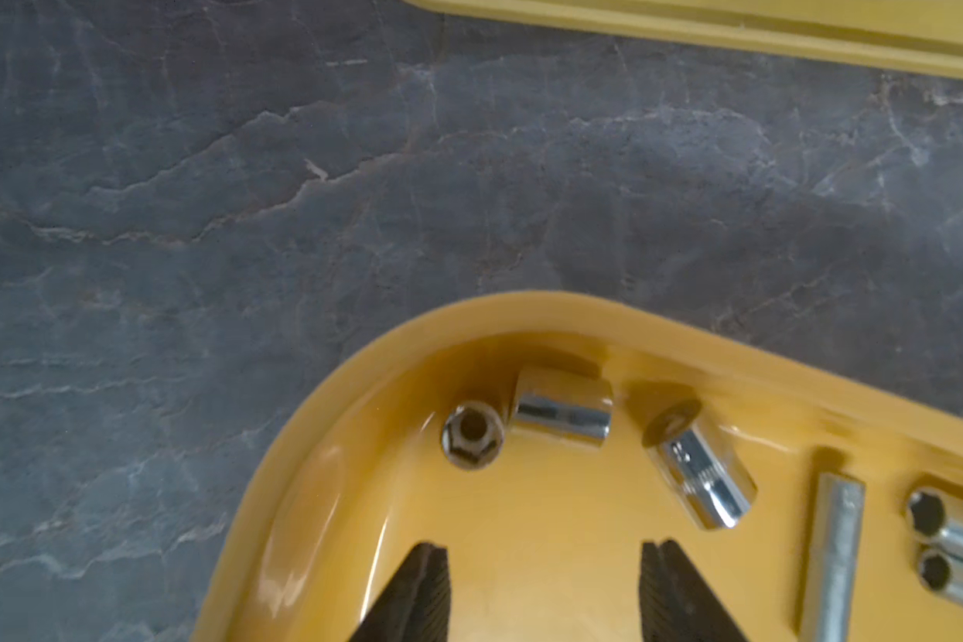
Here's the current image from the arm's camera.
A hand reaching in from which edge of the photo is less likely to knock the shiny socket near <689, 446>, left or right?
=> Left
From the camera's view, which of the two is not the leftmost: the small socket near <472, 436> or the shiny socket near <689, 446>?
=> The shiny socket
